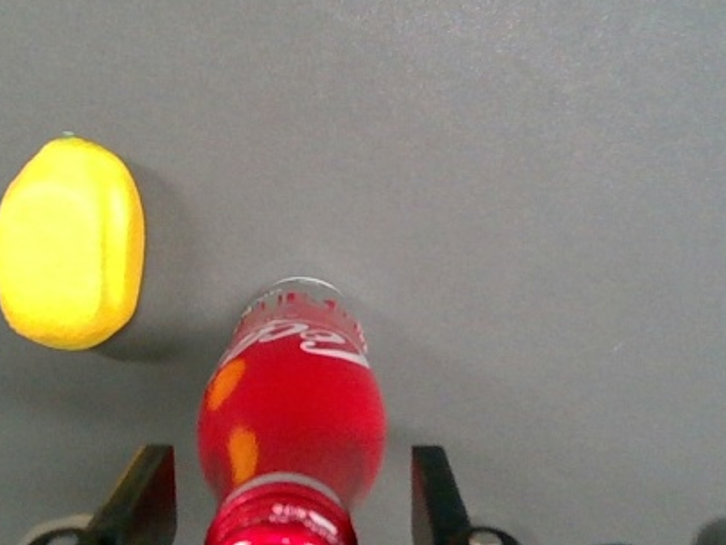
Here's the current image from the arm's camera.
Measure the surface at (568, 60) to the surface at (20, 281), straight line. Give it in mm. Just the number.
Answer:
232
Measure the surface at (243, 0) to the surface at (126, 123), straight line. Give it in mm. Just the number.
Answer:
68
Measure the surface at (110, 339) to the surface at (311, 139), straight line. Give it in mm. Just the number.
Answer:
118
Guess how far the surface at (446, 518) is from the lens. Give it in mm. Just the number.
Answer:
117
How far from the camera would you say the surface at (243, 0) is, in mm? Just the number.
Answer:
272
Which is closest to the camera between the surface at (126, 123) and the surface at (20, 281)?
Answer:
surface at (20, 281)
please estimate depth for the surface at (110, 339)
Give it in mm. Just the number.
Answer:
286
